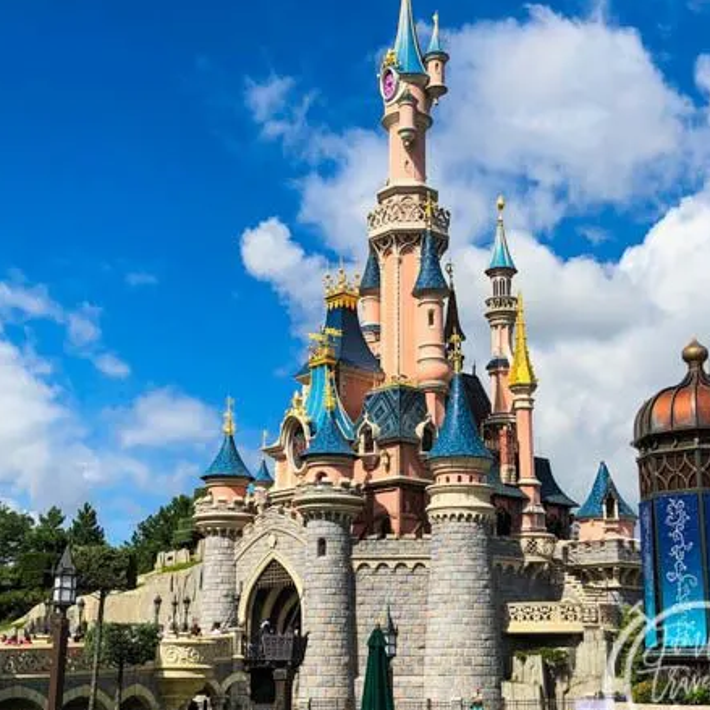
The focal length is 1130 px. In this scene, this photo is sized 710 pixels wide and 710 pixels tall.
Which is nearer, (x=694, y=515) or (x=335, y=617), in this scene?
(x=694, y=515)

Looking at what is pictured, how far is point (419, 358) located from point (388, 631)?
73.8ft

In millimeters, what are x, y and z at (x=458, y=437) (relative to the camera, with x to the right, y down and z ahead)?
(3704, 2948, 40640)

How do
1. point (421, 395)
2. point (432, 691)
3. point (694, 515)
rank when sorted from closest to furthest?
1. point (694, 515)
2. point (432, 691)
3. point (421, 395)

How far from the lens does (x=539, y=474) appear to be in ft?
170

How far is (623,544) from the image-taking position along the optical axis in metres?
44.2

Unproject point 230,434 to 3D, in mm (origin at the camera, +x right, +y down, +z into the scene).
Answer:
(-5332, 3391, 48641)

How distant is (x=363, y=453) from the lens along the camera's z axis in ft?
148

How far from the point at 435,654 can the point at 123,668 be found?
10784 millimetres

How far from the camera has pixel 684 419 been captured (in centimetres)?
2395

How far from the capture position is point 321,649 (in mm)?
39517

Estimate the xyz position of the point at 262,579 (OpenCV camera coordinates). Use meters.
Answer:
(-3.56, 8.69, 43.99)

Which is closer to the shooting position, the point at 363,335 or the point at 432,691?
the point at 432,691

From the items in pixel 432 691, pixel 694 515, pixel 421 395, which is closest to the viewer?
pixel 694 515

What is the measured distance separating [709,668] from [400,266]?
2891cm

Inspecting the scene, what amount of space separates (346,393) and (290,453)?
12.1 ft

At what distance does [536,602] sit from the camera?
136ft

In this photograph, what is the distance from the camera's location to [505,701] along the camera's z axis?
126 ft

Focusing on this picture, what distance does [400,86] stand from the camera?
50281mm

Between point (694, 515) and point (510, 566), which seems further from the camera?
point (510, 566)

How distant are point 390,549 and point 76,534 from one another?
4422 centimetres

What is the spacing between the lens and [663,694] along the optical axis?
2275 centimetres

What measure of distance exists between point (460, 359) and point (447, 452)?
561 cm
